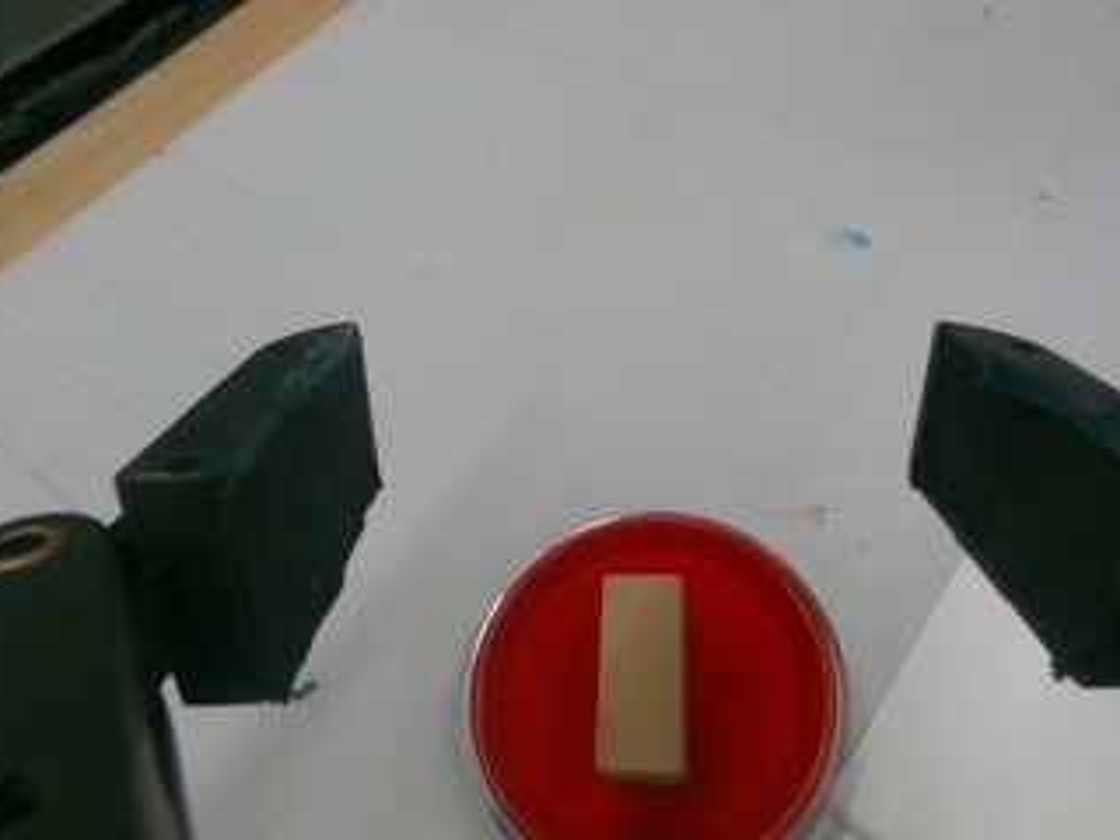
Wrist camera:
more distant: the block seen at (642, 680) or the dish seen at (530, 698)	the dish
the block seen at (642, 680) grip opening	1.5 centimeters
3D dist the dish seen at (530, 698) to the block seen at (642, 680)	3.6 centimeters
